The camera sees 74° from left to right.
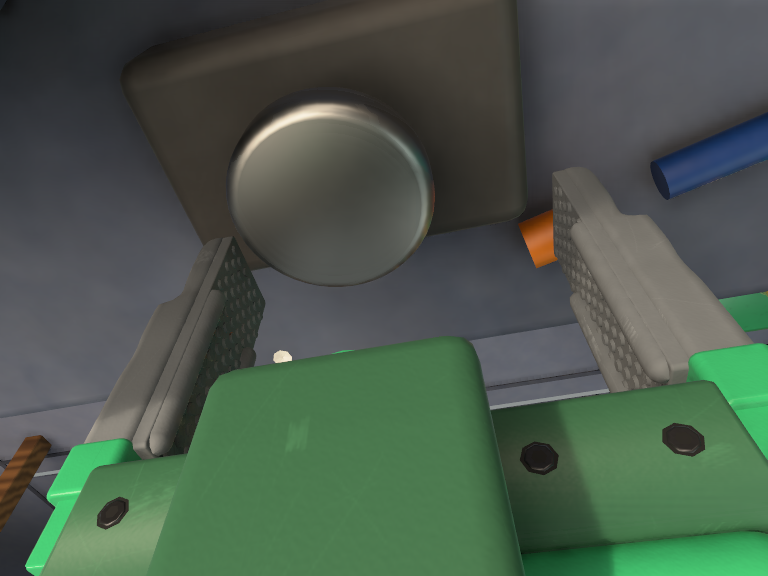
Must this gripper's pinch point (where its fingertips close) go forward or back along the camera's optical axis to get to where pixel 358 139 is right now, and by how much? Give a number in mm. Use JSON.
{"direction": "back", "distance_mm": 35}

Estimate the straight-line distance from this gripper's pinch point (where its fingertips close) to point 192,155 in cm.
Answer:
7.1

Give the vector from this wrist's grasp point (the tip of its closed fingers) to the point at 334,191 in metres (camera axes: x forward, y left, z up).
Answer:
(-0.026, 0.016, 0.011)

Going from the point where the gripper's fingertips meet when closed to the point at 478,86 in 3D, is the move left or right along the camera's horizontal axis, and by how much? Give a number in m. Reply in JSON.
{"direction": "right", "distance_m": 0.024}

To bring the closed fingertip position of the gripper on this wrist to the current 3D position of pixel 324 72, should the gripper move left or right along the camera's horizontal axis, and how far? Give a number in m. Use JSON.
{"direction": "left", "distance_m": 0.021}

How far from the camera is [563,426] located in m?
0.069

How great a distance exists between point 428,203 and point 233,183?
0.051m

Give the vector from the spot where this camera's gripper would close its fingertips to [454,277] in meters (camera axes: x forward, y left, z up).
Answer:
(0.072, -0.028, -0.009)

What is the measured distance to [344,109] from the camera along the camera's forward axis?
11.9 cm

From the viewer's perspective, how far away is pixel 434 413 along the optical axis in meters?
0.048

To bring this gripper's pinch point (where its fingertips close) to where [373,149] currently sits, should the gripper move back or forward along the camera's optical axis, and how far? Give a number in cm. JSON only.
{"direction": "back", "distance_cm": 3.3}

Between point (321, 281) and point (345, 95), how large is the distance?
5.3cm

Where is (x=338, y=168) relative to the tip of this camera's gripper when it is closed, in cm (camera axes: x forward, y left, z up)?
(-3.0, 1.5, 1.6)

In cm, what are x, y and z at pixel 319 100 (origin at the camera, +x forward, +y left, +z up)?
(11.9, 1.5, 4.4)

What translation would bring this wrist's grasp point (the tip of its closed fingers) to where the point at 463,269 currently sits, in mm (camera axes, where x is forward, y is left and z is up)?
(69, -32, -6)

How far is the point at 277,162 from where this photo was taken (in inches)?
4.97

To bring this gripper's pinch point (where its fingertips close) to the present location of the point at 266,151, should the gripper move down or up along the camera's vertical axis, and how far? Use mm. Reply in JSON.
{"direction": "up", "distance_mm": 19}

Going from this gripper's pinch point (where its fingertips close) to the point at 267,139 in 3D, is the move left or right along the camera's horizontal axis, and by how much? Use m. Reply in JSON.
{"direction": "left", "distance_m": 0.032}

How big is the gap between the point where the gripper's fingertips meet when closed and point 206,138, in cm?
6.7

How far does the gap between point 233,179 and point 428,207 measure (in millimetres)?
51
